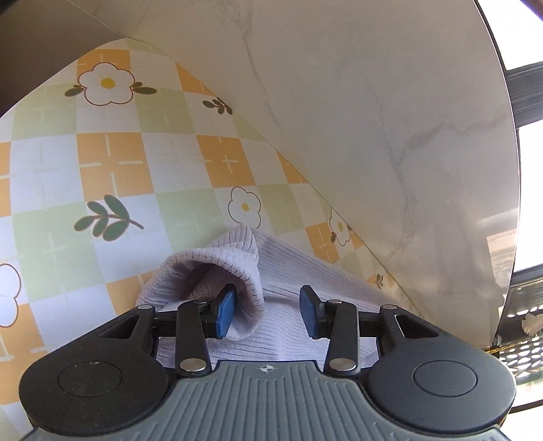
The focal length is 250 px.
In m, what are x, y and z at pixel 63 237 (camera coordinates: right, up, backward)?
(-0.106, -0.005, -0.097)

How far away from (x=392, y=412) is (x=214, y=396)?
4.0cm

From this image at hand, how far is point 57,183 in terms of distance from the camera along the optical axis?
9.9cm

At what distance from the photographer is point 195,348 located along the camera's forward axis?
6.6 cm

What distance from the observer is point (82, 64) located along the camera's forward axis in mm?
118

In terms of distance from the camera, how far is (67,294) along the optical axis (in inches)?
3.61

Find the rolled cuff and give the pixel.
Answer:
(217,267)

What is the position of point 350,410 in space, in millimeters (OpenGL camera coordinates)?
(18, -40, -42)

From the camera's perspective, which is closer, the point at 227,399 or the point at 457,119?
the point at 227,399

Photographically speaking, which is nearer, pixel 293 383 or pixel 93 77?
pixel 293 383

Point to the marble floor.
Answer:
(373, 101)

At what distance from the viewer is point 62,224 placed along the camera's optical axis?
9.8 cm

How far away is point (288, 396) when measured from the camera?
1.91 inches

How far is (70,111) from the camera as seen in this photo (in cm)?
10.9

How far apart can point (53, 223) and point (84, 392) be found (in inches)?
3.76

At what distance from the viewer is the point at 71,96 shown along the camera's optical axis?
0.11 m

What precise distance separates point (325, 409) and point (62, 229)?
13.7 cm

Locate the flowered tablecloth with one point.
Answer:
(112, 163)
